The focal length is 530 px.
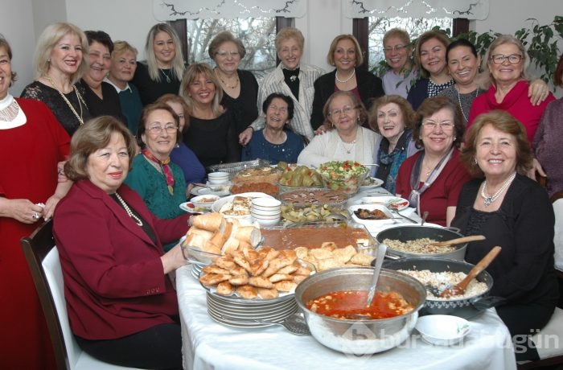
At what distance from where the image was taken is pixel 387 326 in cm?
124

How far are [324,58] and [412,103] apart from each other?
1505mm

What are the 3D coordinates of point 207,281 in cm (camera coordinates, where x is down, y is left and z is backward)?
(27, 21, -151)

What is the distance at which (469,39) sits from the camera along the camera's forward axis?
5.14 m

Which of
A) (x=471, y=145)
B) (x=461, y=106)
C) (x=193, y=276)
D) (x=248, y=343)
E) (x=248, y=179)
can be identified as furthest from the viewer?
(x=461, y=106)

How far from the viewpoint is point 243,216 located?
2.33m

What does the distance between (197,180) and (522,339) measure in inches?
91.9

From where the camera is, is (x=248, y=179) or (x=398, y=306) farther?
(x=248, y=179)

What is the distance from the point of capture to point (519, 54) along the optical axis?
3.32 metres

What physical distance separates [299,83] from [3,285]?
10.3 feet

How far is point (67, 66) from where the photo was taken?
2.95m

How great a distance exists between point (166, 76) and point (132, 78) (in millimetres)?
282

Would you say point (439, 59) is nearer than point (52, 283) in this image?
No

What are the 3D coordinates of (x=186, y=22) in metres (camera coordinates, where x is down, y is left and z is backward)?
(-1.69, 0.99, -5.54)

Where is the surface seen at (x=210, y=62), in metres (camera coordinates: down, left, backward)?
(-1.30, 0.76, -5.63)

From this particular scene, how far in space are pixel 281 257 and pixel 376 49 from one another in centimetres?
462

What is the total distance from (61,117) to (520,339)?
2.50 m

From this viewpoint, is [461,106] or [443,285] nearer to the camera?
[443,285]

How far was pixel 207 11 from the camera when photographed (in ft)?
17.5

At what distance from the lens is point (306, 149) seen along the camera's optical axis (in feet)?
13.7

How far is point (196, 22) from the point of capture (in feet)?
18.2

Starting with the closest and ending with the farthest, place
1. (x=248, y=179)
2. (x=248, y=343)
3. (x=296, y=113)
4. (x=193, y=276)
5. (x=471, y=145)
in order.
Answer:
(x=248, y=343) < (x=193, y=276) < (x=471, y=145) < (x=248, y=179) < (x=296, y=113)

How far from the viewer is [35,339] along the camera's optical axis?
7.96 feet
